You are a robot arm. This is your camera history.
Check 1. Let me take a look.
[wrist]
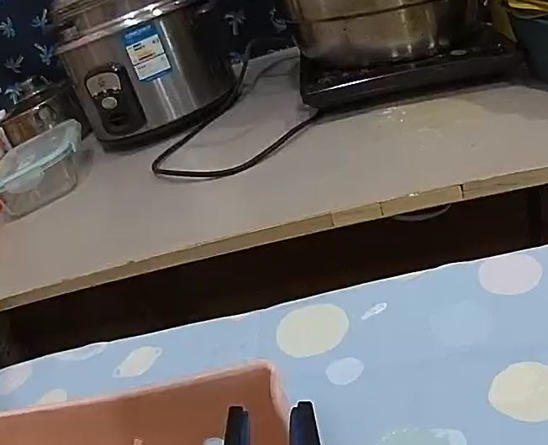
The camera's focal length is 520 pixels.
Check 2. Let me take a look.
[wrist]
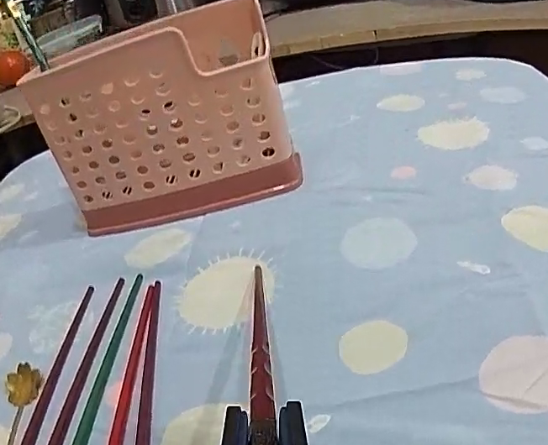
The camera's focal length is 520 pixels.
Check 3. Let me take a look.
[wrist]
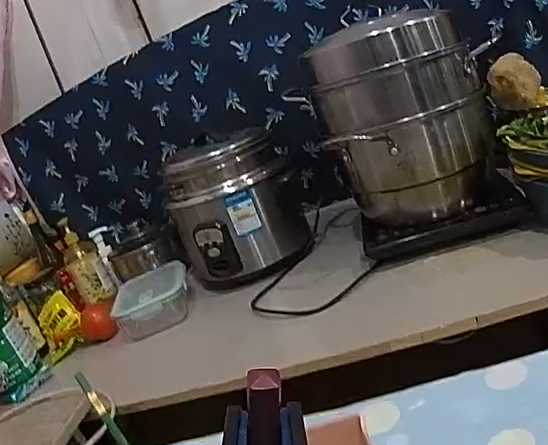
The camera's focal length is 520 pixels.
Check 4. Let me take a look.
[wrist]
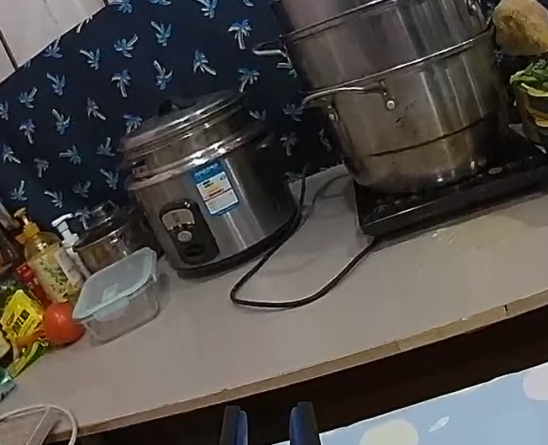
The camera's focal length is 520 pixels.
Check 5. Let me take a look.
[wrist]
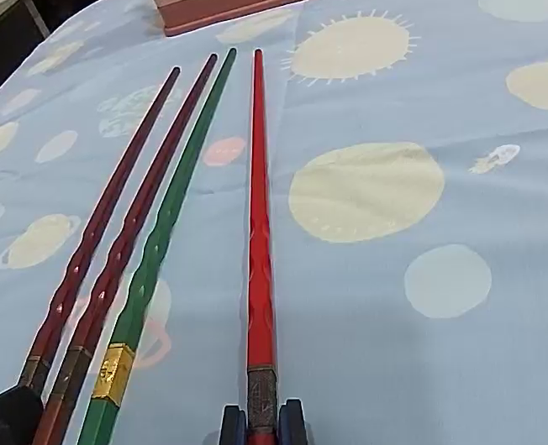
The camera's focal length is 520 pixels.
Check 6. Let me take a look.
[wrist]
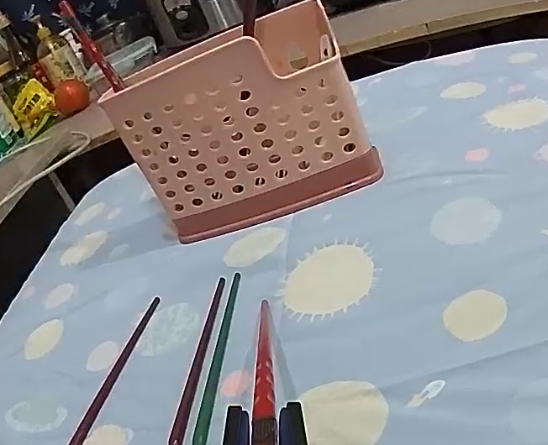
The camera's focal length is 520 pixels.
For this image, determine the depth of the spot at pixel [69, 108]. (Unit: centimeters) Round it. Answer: Somewhere near 101 cm.
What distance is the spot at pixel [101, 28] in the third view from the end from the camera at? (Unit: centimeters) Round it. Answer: That's 98 cm.
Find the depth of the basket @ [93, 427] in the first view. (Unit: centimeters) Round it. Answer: The depth is 17 cm.
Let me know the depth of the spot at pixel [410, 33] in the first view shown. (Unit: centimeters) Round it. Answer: Roughly 57 cm.
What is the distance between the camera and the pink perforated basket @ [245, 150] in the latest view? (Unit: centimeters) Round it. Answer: Approximately 40 cm.
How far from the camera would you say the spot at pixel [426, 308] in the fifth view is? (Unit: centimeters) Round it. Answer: The spot at pixel [426, 308] in the fifth view sits about 13 cm away.
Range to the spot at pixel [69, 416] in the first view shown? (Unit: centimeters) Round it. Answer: Somewhere near 17 cm.
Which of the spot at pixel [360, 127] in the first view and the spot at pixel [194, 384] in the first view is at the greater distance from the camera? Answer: The spot at pixel [360, 127] in the first view, by depth.
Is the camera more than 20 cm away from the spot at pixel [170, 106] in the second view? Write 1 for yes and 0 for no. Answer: 1
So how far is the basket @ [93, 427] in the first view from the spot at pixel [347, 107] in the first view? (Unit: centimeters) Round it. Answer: ~54 cm
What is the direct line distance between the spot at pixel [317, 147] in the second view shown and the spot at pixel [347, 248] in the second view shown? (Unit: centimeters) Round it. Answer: 15 cm or so.
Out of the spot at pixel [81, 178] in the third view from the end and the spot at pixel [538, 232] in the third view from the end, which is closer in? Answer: Pretty sure it's the spot at pixel [538, 232] in the third view from the end.
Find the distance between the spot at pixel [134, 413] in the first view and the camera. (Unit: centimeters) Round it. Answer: It's about 17 cm away.
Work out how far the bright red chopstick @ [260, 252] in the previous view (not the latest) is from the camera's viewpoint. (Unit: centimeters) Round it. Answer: Looks like 17 cm.
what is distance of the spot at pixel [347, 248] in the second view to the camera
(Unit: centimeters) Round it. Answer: Approximately 32 cm.
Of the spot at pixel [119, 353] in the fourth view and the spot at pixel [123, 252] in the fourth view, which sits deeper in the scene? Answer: The spot at pixel [123, 252] in the fourth view is deeper.
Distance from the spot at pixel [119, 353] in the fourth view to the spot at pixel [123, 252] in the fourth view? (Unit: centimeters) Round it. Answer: That's roughly 31 cm.
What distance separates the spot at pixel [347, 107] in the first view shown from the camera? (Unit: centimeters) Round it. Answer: About 64 cm from the camera.
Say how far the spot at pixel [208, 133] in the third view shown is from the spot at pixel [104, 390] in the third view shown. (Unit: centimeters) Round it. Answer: roughly 63 cm
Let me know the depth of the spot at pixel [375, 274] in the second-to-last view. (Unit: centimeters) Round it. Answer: The spot at pixel [375, 274] in the second-to-last view sits about 15 cm away.
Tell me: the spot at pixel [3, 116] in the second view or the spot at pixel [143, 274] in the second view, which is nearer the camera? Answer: Should be the spot at pixel [143, 274] in the second view.
